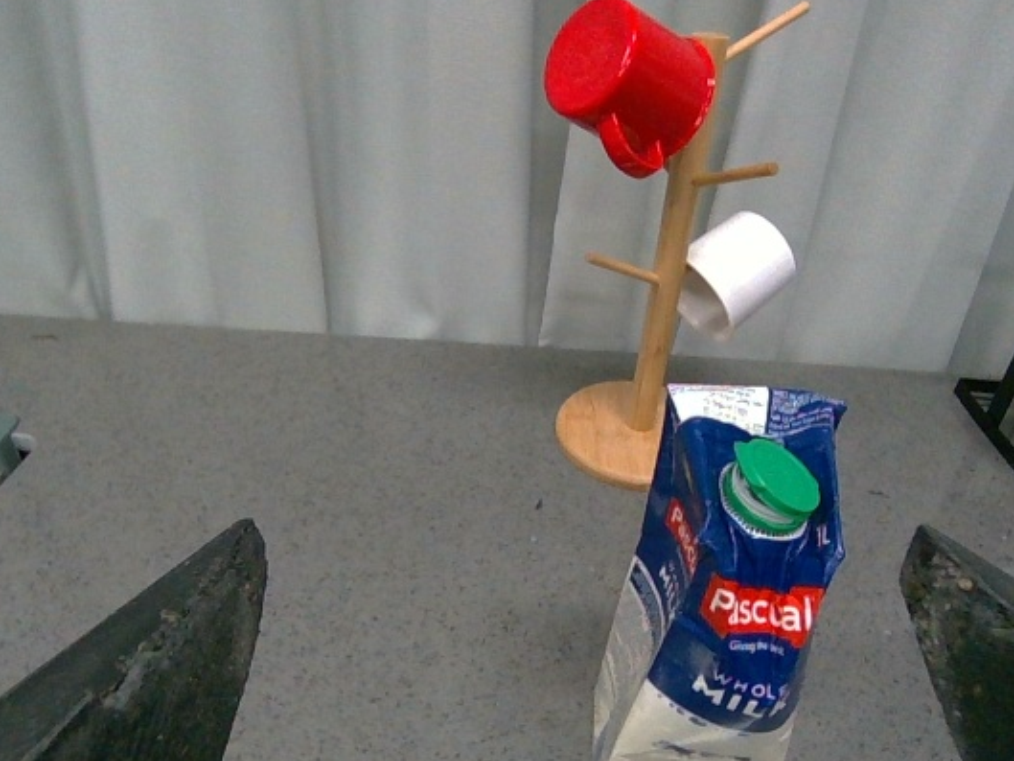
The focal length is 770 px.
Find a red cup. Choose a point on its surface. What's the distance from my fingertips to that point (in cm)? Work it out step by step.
Where the fingertips would meet: pixel (584, 549), depth ≈ 10.2 cm
Red cup: pixel (625, 77), depth ≈ 38.5 cm
Forward = object depth - fingertip depth = 38.5 - 10.2 = 28.3 cm
Right of the fingertips ≈ 5.0 cm
Down from the fingertips ≈ -18.6 cm
Distance = √(forward² + right² + down²) = √(28.3² + 5.0² + (-18.6)²) = 34.2 cm
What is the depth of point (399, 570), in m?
0.466
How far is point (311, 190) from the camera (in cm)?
63.4
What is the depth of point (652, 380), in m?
0.561
